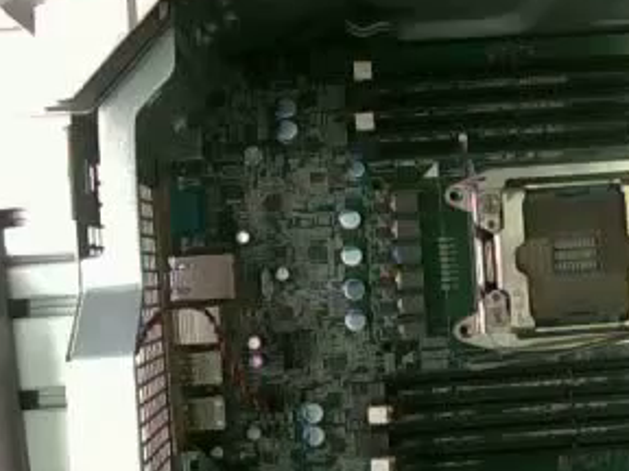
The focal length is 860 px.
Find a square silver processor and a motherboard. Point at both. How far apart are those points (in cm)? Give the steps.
Square silver processor: pixel (575, 236), depth ≈ 35.4 cm
Motherboard: pixel (527, 302), depth ≈ 35.1 cm
Gap in the image plane ≈ 3.4 cm
Depth gap = 35.4 - 35.1 = 0.3 cm
Total distance = sqrt(gap in the image plane^2 + depth gap^2) = sqrt(3.4^2 + 0.3^2) = 3.4 cm
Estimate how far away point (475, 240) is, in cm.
35.2
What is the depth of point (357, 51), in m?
0.354
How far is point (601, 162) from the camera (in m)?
0.356
